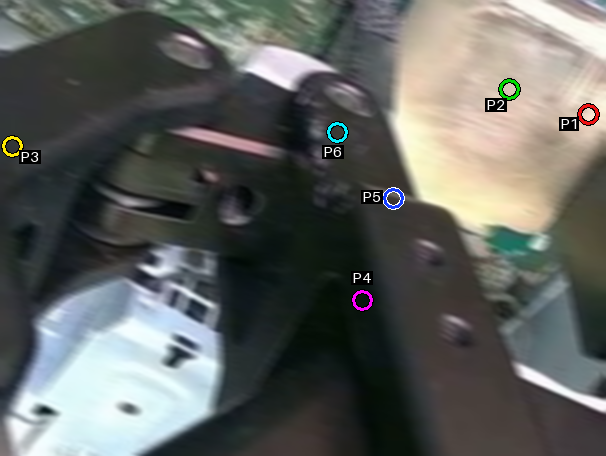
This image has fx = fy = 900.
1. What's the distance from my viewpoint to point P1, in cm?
around 14.2 centimetres
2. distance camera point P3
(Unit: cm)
around 8.2 centimetres
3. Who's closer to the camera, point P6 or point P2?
point P6
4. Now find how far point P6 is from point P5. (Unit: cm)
around 1.6 centimetres
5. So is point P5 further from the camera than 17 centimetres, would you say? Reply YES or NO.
NO
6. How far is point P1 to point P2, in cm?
around 1.4 centimetres
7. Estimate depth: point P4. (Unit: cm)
around 8.2 centimetres
